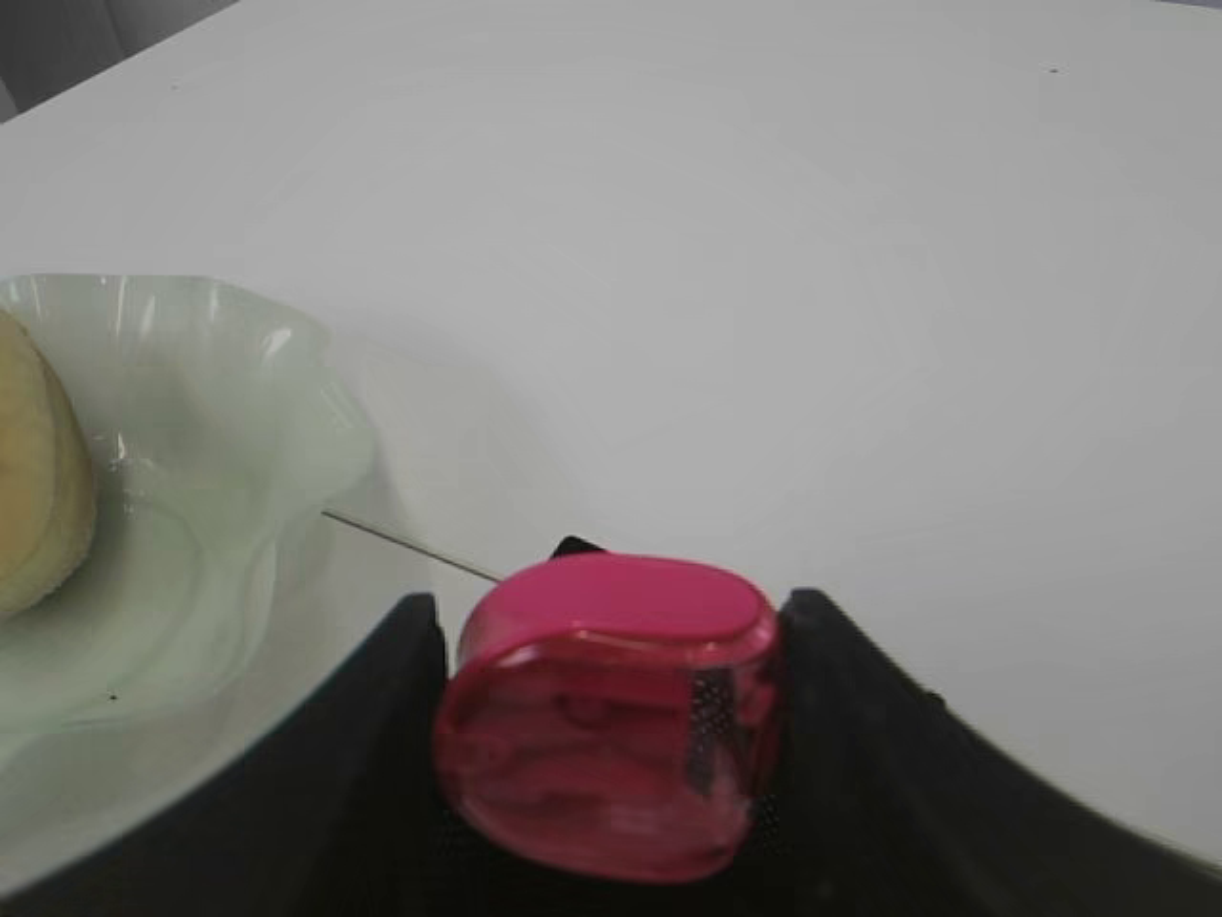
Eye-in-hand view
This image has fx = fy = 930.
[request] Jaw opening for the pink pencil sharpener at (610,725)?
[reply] 3.7 cm
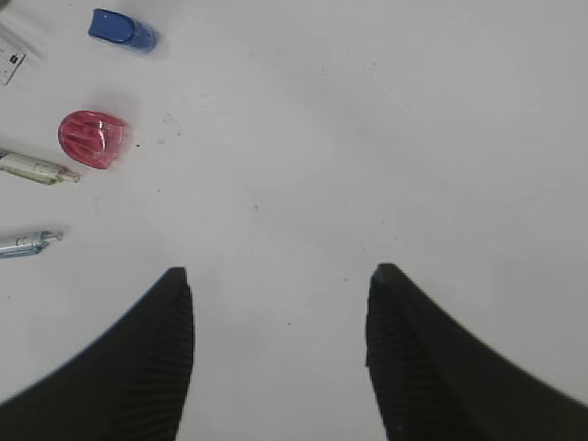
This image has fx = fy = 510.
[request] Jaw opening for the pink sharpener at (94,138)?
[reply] 4.4 cm
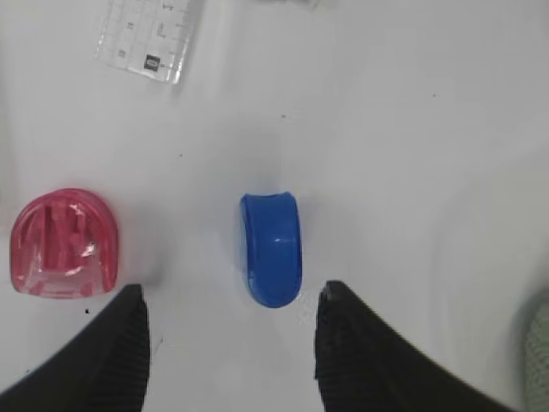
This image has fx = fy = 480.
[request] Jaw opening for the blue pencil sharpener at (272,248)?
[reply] 2.0 cm
